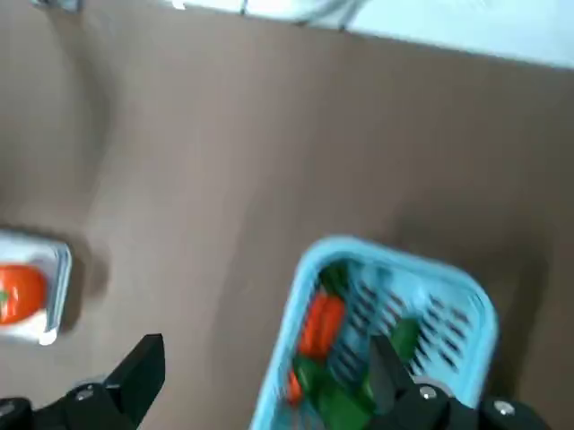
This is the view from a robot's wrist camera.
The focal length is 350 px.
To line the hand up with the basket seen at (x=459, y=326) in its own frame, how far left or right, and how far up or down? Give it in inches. Right by 7.7in and down by 3.6in
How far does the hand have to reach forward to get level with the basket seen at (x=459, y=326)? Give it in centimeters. About 21.4cm
